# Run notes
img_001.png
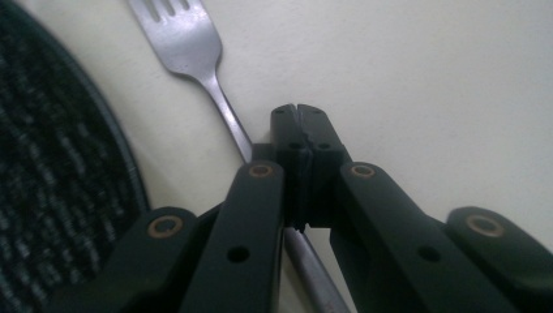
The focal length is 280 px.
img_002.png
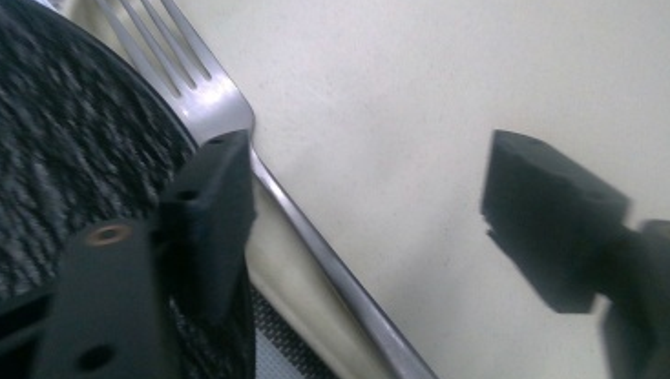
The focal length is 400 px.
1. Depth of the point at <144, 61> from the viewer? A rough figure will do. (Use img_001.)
104mm
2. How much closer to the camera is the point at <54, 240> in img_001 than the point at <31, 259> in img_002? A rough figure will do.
23mm
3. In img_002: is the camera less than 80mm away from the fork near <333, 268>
no
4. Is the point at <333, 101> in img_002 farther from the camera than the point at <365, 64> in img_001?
yes
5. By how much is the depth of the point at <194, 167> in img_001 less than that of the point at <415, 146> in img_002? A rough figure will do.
42mm
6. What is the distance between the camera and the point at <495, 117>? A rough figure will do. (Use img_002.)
156mm
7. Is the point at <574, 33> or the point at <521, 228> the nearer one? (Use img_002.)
the point at <521, 228>
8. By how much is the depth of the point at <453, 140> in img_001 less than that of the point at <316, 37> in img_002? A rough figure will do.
23mm
